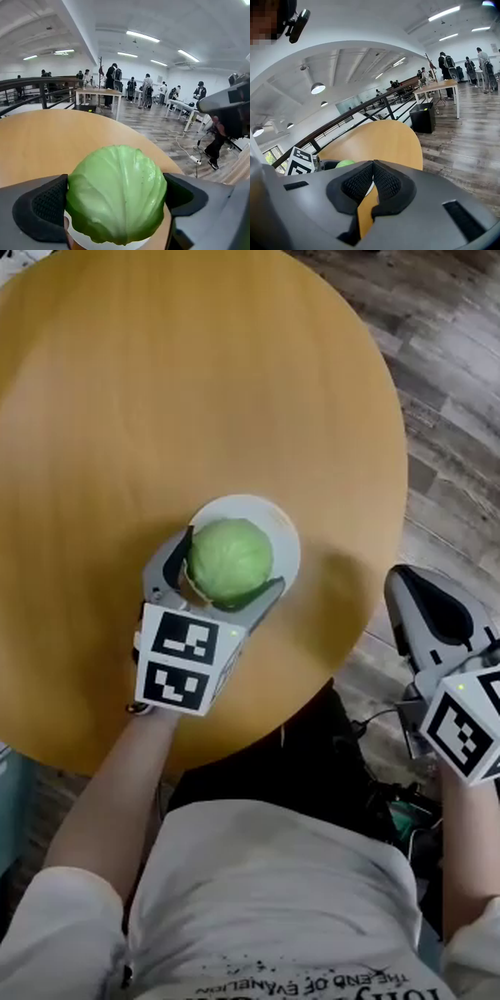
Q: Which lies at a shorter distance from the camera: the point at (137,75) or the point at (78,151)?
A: point at (78,151)
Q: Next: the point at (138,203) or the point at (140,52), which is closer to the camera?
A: point at (138,203)
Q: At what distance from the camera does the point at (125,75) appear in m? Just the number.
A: 5.71
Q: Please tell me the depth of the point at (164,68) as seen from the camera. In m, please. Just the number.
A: 5.89
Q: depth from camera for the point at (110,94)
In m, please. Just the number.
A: 1.77
